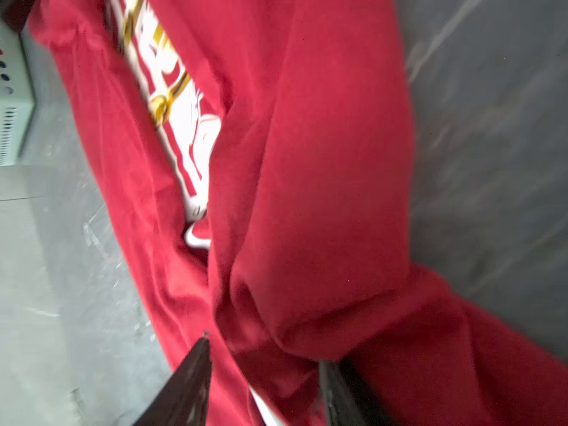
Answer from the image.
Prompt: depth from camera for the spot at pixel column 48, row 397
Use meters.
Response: 0.489 meters

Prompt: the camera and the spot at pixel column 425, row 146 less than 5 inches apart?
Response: yes

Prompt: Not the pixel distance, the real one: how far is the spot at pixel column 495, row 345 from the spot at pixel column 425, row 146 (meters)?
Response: 0.052 meters

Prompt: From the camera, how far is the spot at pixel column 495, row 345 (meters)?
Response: 0.066 meters

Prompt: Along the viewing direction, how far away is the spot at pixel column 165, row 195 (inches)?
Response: 5.3 inches

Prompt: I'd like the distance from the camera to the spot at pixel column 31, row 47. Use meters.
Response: 0.265 meters

